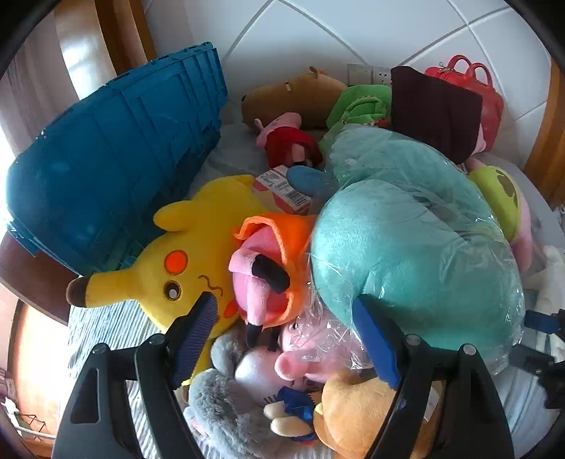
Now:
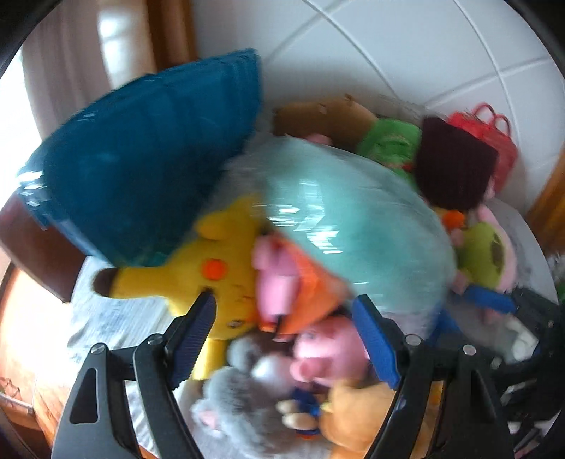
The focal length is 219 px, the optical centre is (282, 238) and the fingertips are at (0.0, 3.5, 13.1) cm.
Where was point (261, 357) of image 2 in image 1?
[241, 355]
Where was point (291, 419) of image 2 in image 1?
[279, 424]
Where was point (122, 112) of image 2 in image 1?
[71, 122]
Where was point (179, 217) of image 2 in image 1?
[148, 218]
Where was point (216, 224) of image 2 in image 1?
[173, 212]
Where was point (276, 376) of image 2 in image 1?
[259, 376]
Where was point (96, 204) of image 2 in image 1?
[56, 214]
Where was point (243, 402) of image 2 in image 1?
[223, 408]
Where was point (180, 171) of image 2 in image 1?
[141, 171]
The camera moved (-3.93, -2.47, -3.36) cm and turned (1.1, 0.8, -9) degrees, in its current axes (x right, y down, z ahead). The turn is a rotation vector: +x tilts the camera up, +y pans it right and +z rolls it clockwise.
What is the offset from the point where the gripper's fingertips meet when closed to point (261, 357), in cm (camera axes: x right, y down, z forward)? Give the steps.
In image 1: (241, 355)
Lens distortion: too large to triangulate
Depth by eye ≈ 23.5 cm
Right of the camera ≈ -2.5 cm
Down from the camera ≈ 14.3 cm
From the fingertips = (right, down, depth) − fingertips = (-2.5, 14.3, 23.5) − (0.0, 3.5, 13.1) = (-2.5, 10.8, 10.4) cm
Would the fingertips close on that exact spot? no
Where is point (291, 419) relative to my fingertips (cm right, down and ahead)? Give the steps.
In image 1: (279, 424)
Lens distortion: too large to triangulate
Depth by eye ≈ 15.8 cm
Right of the camera ≈ 0.9 cm
Down from the camera ≈ 17.6 cm
From the fingertips = (right, down, depth) − fingertips = (0.9, 17.6, 15.8) − (0.0, 3.5, 13.1) = (0.9, 14.1, 2.7) cm
Would the fingertips close on that exact spot? no
